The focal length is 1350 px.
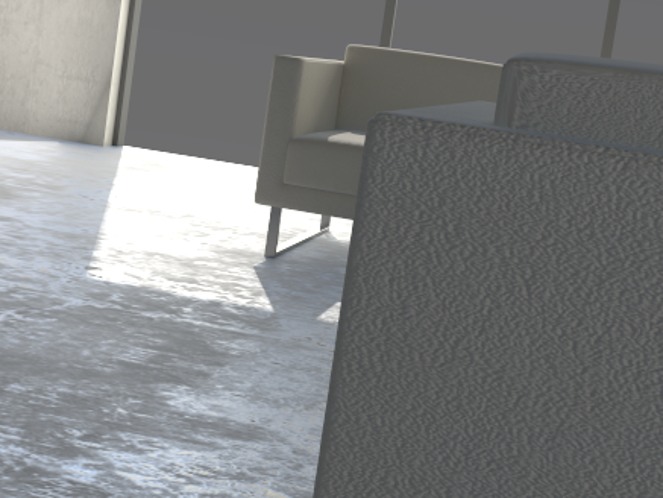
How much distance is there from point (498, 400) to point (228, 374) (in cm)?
159

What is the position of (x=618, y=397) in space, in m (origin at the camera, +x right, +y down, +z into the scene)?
(0.21, 0.11, 0.99)

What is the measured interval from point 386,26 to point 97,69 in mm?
1414

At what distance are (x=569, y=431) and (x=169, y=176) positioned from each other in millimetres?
4755

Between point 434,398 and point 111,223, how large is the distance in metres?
3.24

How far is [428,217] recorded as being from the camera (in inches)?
39.4

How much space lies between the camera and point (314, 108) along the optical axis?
13.5 ft

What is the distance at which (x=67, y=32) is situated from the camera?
650cm

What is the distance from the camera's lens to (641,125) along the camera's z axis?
1.02m

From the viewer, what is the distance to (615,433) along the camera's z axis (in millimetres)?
991

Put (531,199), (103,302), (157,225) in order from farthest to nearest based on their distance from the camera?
1. (157,225)
2. (103,302)
3. (531,199)

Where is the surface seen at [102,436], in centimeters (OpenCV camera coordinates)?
(-35, 29, 207)

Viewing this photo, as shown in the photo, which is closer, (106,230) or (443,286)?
(443,286)

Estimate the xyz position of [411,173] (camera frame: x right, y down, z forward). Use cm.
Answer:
(6, -6, 100)

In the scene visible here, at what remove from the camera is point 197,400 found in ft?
7.71

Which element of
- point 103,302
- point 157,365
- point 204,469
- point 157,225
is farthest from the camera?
point 157,225

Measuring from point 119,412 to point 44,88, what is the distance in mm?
4599

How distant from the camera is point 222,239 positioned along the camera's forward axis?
418cm

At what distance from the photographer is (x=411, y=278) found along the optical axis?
101 cm

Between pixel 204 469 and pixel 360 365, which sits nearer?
pixel 360 365

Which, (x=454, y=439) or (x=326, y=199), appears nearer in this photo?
(x=454, y=439)

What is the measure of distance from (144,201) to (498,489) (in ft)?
12.7

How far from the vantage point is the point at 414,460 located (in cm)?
102
